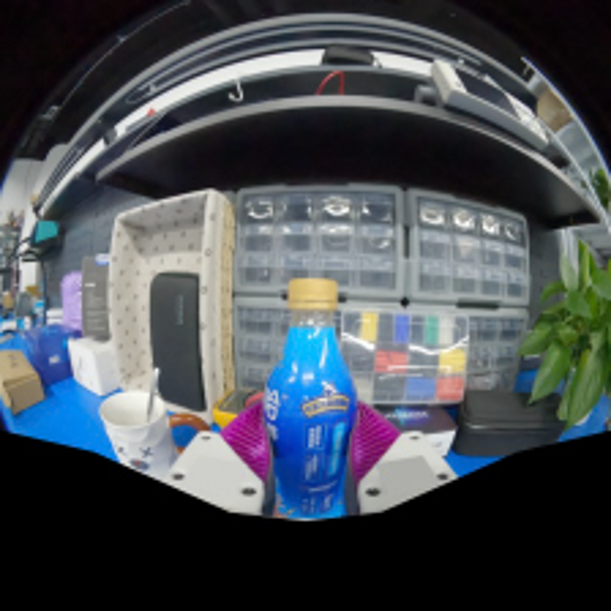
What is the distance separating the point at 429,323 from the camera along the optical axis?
0.295m

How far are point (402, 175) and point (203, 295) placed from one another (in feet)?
1.366

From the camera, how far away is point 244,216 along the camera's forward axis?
0.372 metres

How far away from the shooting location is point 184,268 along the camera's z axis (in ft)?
1.252

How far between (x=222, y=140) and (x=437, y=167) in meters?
0.364

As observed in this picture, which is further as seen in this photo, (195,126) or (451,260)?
(451,260)

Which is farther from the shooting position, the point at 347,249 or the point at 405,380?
the point at 347,249

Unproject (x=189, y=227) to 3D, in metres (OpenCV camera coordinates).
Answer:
(-0.210, -0.137, 0.374)

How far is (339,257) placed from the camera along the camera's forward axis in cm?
35.4

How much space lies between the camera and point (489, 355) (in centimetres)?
32.3

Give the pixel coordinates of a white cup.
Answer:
[135, 424]

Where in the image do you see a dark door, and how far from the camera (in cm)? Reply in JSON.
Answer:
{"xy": [170, 334], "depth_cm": 31.0}

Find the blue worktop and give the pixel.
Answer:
[77, 432]

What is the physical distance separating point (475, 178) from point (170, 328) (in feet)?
1.936

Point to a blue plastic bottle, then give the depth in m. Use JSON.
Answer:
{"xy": [315, 410], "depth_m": 0.097}

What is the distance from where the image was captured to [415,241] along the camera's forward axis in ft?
1.090

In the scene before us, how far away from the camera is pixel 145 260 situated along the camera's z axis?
0.396 metres

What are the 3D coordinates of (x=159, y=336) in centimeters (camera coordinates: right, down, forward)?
(-22.7, 5.0, 31.4)

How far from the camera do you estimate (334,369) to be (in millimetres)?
106

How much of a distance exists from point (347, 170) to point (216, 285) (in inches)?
12.56

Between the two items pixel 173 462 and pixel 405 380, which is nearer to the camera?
pixel 173 462

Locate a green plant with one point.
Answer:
(574, 334)
